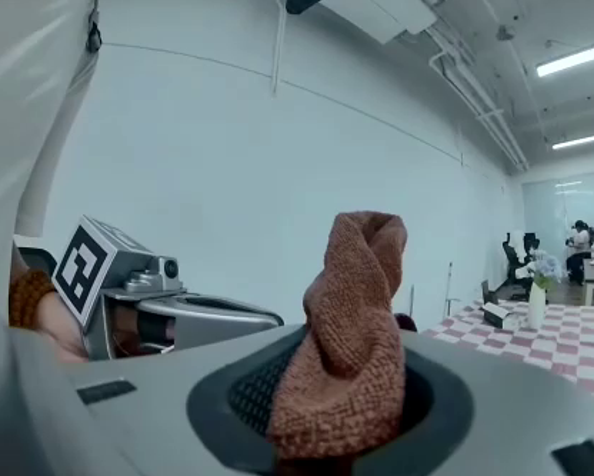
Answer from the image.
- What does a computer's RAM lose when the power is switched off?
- The data stored in it
- For this image, is the camera closer to the surface at [306, 190] or not, when compared with the cloth at [350, 336]? True or false?
- False.
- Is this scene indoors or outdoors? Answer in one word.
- Indoors
- Which sits closer to the camera, the surface at [391, 186] or the surface at [517, 180], in this frame? Reply in plain English.
- It looks like the surface at [391, 186] is nearer.
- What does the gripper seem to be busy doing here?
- Picking up a cloth
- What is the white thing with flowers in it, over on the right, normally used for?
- It is a vase, used for holding and displaying flowers.
- Is the separation between the surface at [440, 119] and the camera under 1.2 m? True or false?
- False.
